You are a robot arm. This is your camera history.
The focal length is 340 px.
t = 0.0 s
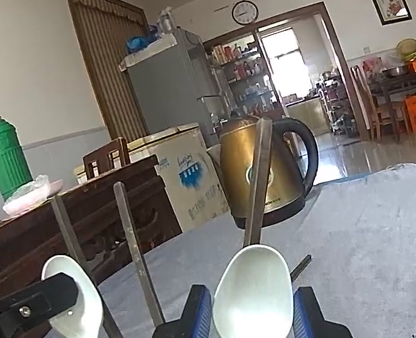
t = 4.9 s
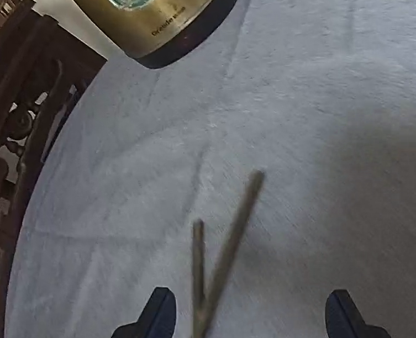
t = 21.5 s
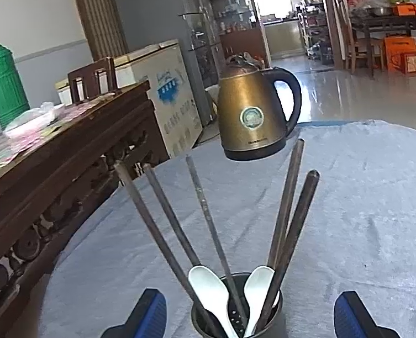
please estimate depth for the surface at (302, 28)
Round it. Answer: 4.5m.
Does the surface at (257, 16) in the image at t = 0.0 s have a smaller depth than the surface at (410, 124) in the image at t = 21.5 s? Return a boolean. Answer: False
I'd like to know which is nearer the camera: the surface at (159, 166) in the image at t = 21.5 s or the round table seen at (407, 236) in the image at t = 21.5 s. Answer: The round table seen at (407, 236) in the image at t = 21.5 s.
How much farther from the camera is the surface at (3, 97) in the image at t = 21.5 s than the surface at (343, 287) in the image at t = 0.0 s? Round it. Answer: 0.6m.
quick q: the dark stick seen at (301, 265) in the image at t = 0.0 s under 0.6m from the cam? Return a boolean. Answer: True
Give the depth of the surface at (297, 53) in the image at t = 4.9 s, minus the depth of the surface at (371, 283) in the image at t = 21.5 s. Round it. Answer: -0.1m.
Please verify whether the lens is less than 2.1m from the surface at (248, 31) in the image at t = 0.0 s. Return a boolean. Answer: False
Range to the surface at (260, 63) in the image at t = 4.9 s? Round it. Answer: 0.3m.
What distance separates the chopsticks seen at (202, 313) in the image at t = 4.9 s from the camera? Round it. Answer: 0.2m.
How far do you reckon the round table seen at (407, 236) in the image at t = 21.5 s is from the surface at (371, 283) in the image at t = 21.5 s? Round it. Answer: 0.1m.
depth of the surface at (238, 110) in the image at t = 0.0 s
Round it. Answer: 4.4m.
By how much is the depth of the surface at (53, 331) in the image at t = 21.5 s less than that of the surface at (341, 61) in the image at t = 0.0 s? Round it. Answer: 3.8m.
